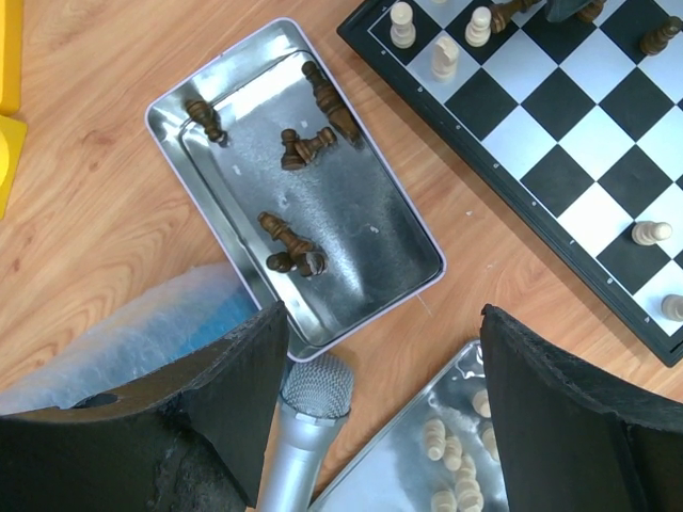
farther target (the spot at pixel 513,278, the spot at pixel 97,201) ... the spot at pixel 97,201
the spot at pixel 651,341 vs the spot at pixel 11,46 closest ... the spot at pixel 651,341
d(the spot at pixel 651,341, the spot at pixel 11,46) ... 49.4 centimeters
the spot at pixel 97,201 to the spot at pixel 434,370 dist ... 27.9 centimeters
the spot at pixel 434,370 depth value ... 32.4 centimeters
point-to-point distance the spot at pixel 513,278–the spot at pixel 240,280 ... 18.4 centimeters
